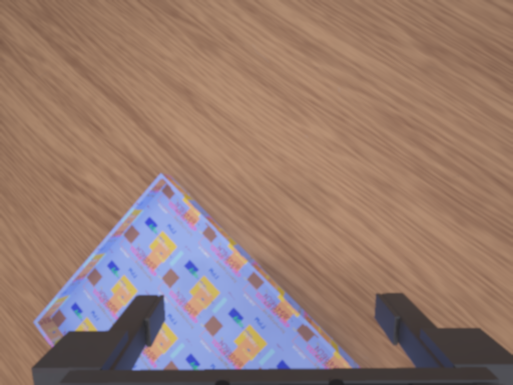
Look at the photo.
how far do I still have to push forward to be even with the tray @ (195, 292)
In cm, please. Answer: Approximately 9 cm.
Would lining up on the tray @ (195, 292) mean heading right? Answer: No.
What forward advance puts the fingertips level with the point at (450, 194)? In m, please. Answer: Approximately 0.07 m.
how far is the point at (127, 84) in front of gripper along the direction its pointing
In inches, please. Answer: Approximately 6 in.
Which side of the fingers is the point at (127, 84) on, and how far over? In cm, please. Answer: Left 13 cm.
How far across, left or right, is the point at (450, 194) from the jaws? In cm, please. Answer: Right 14 cm.
